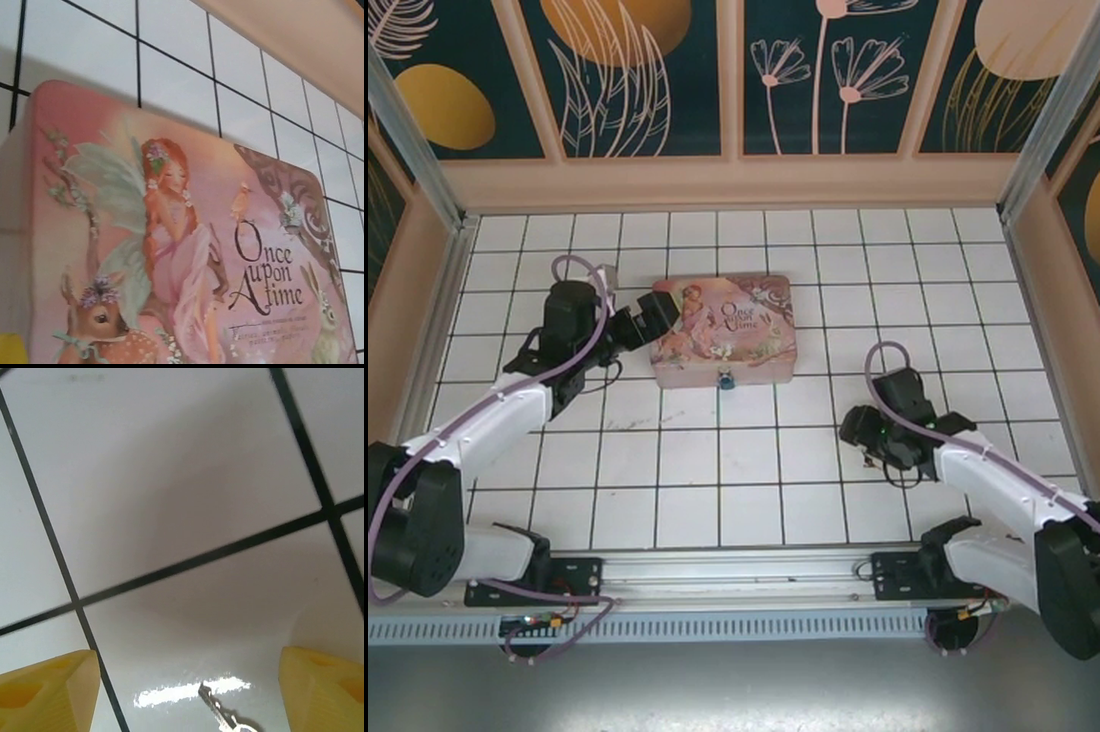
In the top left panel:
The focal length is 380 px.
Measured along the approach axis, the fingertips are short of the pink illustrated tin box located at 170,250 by 9.6 centimeters.
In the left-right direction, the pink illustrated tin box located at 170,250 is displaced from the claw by 2.0 centimeters left.
